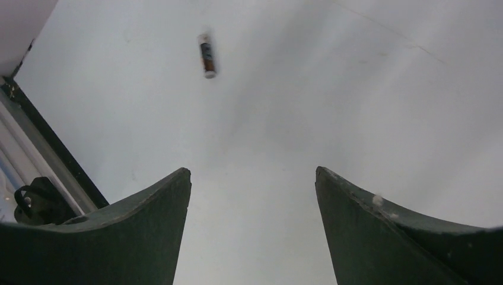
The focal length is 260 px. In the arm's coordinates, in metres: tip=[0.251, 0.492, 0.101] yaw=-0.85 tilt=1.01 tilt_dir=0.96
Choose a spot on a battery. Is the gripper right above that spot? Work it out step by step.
Battery: pixel (204, 43)
Going straight down, the gripper lands at: (285, 170)
Gap right in the image ≈ -0.078 m
Gap up in the image ≈ 0.125 m
Image right, in the arm's axes = (cos(yaw), sin(yaw)) = (cos(-0.85), sin(-0.85)) = (0.660, -0.751)
Image up, in the arm's axes = (-sin(yaw), cos(yaw)) = (0.751, 0.660)
Move = gap right * image right + gap up * image up = -0.078 * (0.660, -0.751) + 0.125 * (0.751, 0.660) = (0.042, 0.141) m
Goal = tip + move = (0.251, 0.492) + (0.042, 0.141) = (0.293, 0.633) m
Length of the move = sqrt(0.042^2 + 0.141^2) = 0.147 m
Lined up (within 0.02 m)? 0.147 >= 0.02, so no
